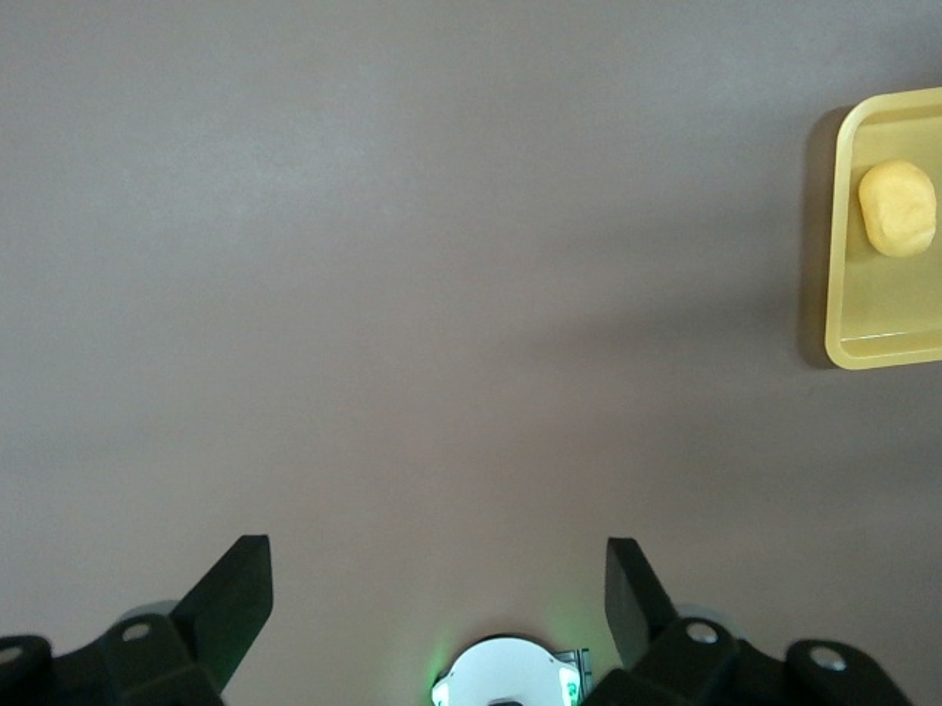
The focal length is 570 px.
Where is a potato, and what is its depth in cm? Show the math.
Position in the image: (898, 194)
Opposite edges: (889, 161), (909, 256)
Apparent size = √((909 − 889)² + (256 − 161)²) = 97 px
Actual size ≈ 9.1 cm
Depth = focal length × actual size ÷ apparent size = 570 × 9.1 ÷ 97 = 53.5 cm
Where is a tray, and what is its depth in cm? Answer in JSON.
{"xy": [885, 300], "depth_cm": 57.7}
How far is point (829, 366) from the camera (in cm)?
59.7
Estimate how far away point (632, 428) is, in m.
0.617
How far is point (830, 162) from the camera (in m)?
0.541
